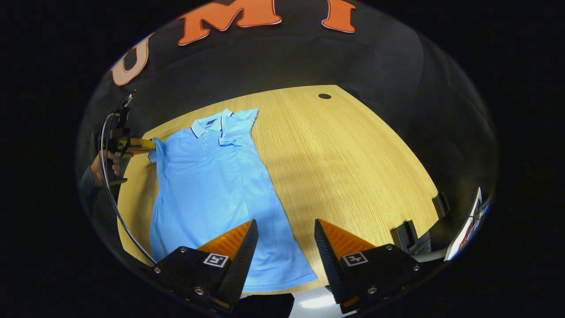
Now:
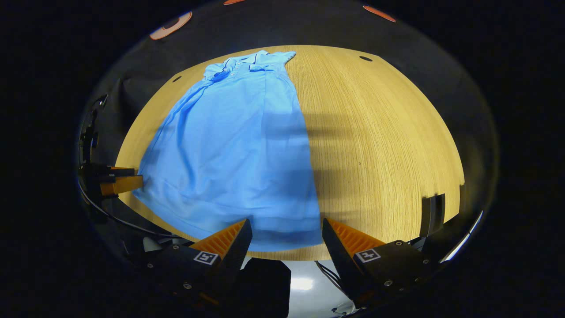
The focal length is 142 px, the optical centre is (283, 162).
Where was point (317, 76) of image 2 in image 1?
[283, 145]
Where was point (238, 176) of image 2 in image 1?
hidden
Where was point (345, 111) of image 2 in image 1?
[314, 186]
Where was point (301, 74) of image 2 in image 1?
[268, 145]
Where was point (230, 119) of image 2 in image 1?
[219, 209]
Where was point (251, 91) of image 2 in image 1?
[228, 175]
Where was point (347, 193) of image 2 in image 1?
hidden
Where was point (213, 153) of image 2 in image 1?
hidden
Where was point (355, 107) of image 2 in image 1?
[323, 177]
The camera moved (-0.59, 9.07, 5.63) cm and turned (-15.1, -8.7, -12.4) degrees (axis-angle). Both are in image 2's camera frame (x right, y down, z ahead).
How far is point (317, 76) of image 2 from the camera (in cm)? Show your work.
Match in image 1: (283, 145)
Lens distortion: too large to triangulate
Depth ≈ 25.3 cm
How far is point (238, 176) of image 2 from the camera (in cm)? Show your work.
Match in image 1: hidden, so can't triangulate
Depth ≈ 16.7 cm
